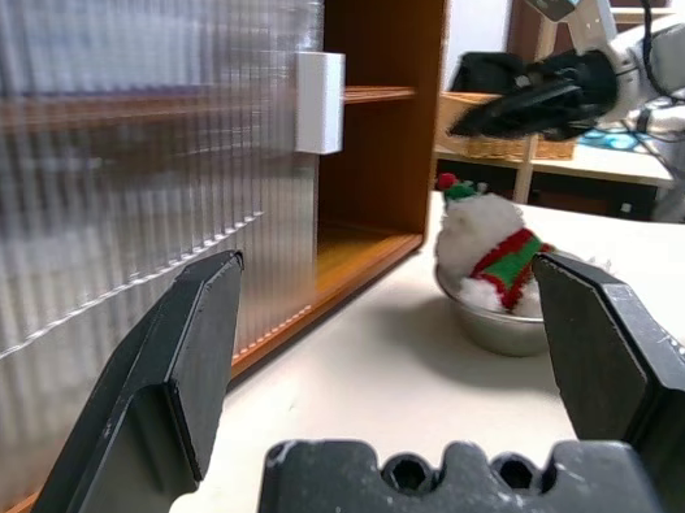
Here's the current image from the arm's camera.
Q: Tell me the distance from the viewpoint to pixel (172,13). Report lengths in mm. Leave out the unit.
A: 219
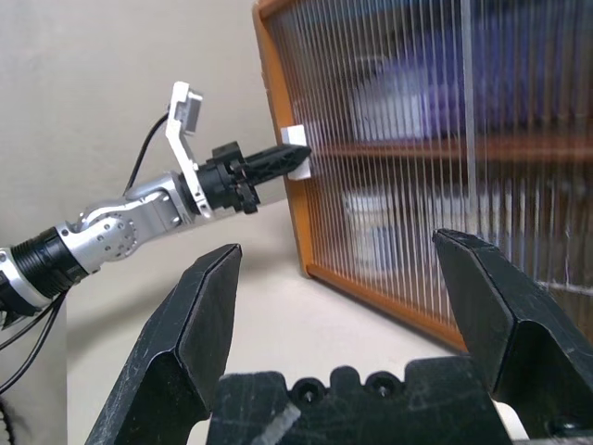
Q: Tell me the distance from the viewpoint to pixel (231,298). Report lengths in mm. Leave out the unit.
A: 99
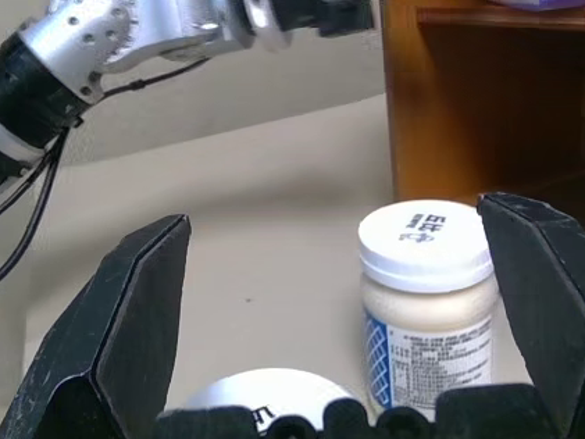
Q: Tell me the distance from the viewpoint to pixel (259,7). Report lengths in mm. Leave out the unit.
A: 282
